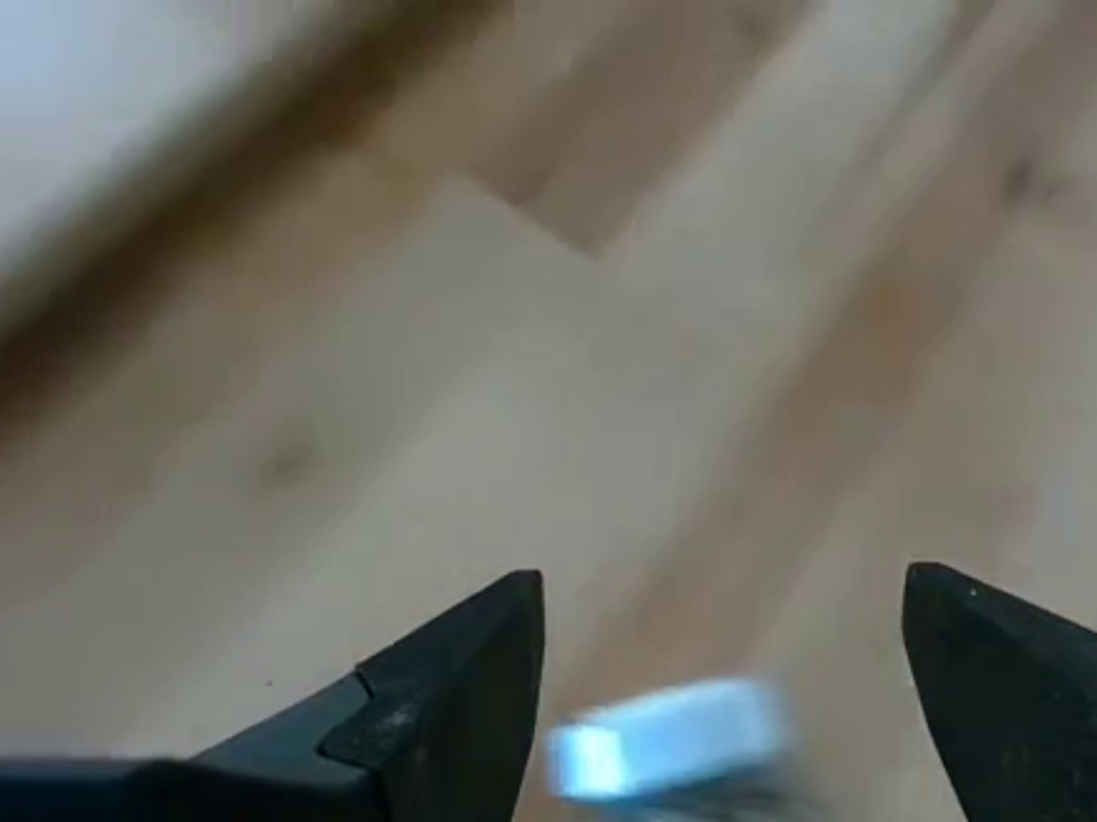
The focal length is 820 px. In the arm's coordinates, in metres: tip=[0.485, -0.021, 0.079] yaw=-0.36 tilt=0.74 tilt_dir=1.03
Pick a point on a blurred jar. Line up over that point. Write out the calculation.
Blurred jar: pixel (674, 770)
Going straight down, the gripper lands at: (630, 675)
Gap right in the image ≈ 0.010 m
Gap up in the image ≈ -0.020 m
Image right, in the arm's axes = (cos(yaw), sin(yaw)) = (cos(-0.36), sin(-0.36)) = (0.936, -0.352)
Image up, in the arm's axes = (-sin(yaw), cos(yaw)) = (0.352, 0.936)
Move = gap right × image right + gap up × image up = 0.010 × (0.936, -0.352) + (-0.020) × (0.352, 0.936) = (0.002, -0.022) m
Target = tip + move = (0.485, -0.021) + (0.002, -0.022) = (0.487, -0.043) m
Length of the move = √(0.002² + (-0.022)²) = 0.022 m
Already lined up (within 0.02 m)? 0.022 ≥ 0.02, so no
